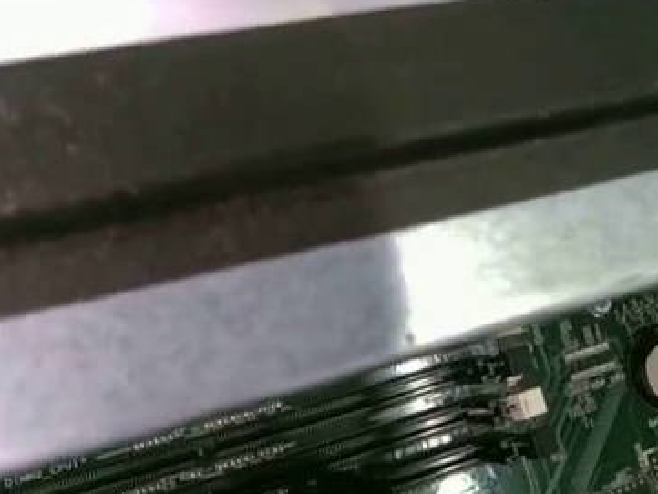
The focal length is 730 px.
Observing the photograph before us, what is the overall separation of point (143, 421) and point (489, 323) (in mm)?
18

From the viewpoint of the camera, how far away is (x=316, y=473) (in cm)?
18.0

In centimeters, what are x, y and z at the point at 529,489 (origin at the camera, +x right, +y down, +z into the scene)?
(5.3, 6.4, 19.5)

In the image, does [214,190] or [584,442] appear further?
[584,442]

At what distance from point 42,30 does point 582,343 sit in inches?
7.10

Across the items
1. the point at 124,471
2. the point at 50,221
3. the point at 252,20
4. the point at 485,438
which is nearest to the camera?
the point at 50,221

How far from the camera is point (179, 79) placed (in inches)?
1.37

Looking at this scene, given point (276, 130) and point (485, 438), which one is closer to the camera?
point (276, 130)

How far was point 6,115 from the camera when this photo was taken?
3.2 centimetres

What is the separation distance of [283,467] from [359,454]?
20mm

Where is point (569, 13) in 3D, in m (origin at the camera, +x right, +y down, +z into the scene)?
(0.014, -0.014, 0.041)

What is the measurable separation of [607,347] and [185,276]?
197 millimetres

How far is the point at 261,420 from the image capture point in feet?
0.586

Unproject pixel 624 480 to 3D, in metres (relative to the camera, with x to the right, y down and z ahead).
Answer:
(0.081, 0.064, 0.202)

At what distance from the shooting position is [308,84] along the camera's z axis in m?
0.036

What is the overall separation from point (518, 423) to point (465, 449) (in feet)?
0.051

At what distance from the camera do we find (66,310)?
0.032m

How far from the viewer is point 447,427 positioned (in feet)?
0.622

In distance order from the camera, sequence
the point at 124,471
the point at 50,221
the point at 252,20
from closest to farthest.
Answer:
1. the point at 50,221
2. the point at 124,471
3. the point at 252,20

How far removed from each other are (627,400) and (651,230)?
0.184 m

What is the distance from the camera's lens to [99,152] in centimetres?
3.3

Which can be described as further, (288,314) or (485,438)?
(485,438)

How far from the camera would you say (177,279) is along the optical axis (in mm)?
34
